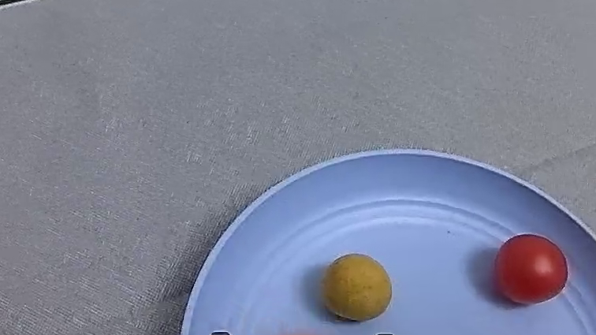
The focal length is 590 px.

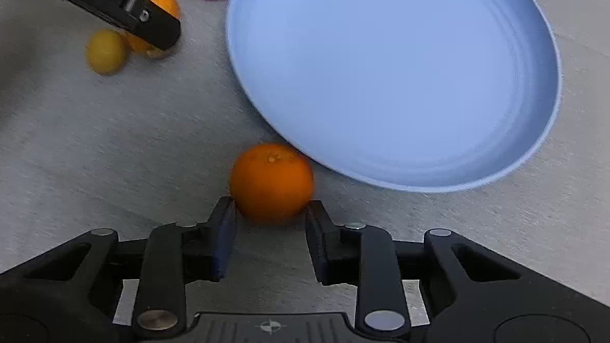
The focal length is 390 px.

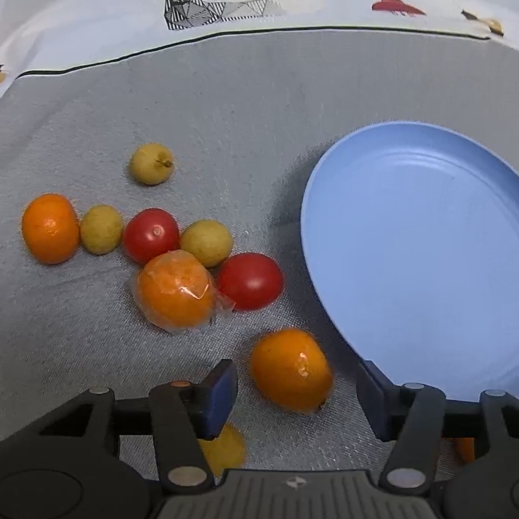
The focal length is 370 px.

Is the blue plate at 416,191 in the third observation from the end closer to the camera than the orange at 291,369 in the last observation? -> no
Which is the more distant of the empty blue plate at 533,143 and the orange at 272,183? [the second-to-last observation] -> empty blue plate
